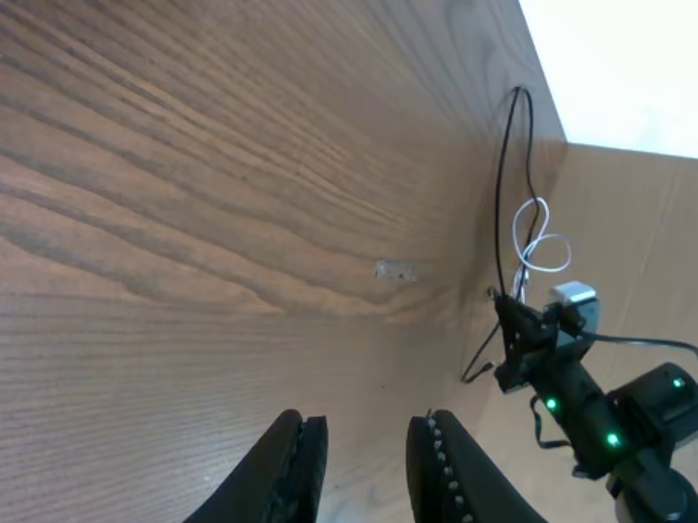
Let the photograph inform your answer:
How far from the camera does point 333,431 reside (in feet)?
1.374

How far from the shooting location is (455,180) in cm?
49.0

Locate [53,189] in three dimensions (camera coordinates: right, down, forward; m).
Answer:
(-0.108, -0.026, 0.185)

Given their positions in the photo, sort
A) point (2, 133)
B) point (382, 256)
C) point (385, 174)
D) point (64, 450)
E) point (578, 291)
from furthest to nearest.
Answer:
point (578, 291) → point (382, 256) → point (385, 174) → point (64, 450) → point (2, 133)

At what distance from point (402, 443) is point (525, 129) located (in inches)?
16.50

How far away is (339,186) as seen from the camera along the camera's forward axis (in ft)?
1.088

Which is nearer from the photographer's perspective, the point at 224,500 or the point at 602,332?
the point at 224,500

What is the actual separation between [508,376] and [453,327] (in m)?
0.106

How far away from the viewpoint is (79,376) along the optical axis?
0.700 feet

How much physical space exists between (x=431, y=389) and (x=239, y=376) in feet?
1.166

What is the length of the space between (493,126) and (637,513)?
0.394m

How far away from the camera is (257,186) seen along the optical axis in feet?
0.885

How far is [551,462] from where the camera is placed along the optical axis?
786 mm

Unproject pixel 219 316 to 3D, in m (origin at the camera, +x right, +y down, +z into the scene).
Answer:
(-0.070, 0.030, 0.273)

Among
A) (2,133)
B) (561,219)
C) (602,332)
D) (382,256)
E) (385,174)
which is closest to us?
(2,133)

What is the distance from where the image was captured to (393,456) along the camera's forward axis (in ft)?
1.807

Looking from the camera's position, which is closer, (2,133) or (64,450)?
(2,133)

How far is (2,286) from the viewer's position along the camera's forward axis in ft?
0.588

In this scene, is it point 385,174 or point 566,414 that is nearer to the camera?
point 385,174

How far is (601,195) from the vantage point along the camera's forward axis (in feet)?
2.670

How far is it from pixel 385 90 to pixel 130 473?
0.919 feet

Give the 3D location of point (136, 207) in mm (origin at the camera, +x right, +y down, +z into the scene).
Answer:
(-90, -23, 214)

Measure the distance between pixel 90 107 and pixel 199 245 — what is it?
8.2cm
